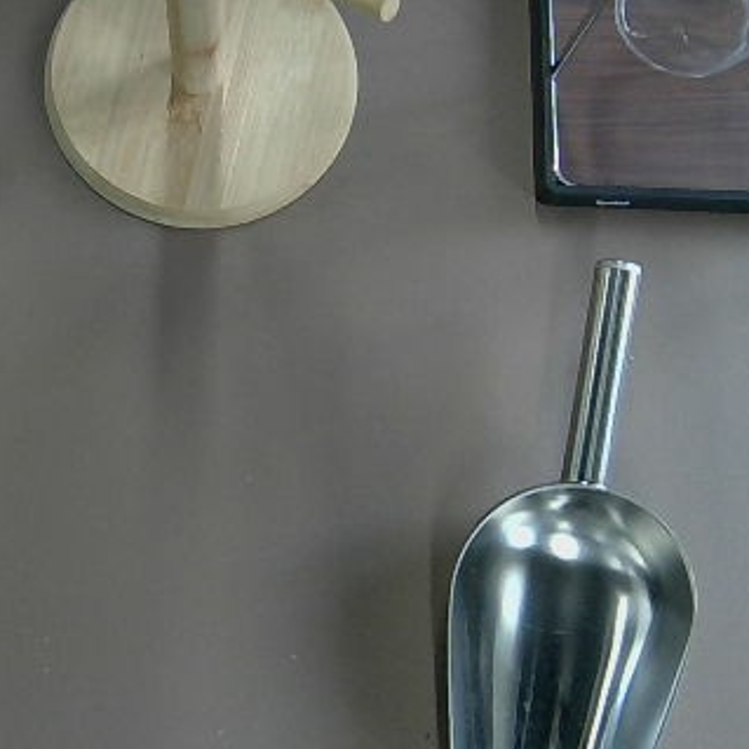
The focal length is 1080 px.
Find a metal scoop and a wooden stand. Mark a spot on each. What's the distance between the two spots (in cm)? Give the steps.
Metal scoop: pixel (574, 592), depth ≈ 44.9 cm
Wooden stand: pixel (203, 59), depth ≈ 48.1 cm
Difference in the image plane ≈ 27.6 cm
Depth difference = 48.1 - 44.9 = 3.2 cm
Straight-line distance = √(difference in the image plane² + depth difference²) = √(27.6² + 3.2²) = 27.8 cm
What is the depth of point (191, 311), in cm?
50.1
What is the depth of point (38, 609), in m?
0.467
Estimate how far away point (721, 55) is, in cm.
46.1
